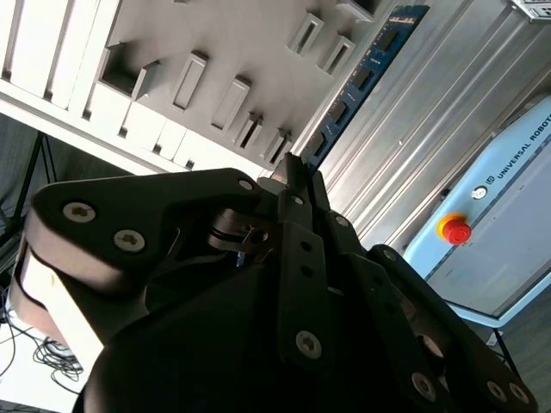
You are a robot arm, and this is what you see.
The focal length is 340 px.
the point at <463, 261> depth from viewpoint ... 17.4 in
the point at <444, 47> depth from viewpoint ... 13.4 in
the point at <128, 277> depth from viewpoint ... 2.8 in
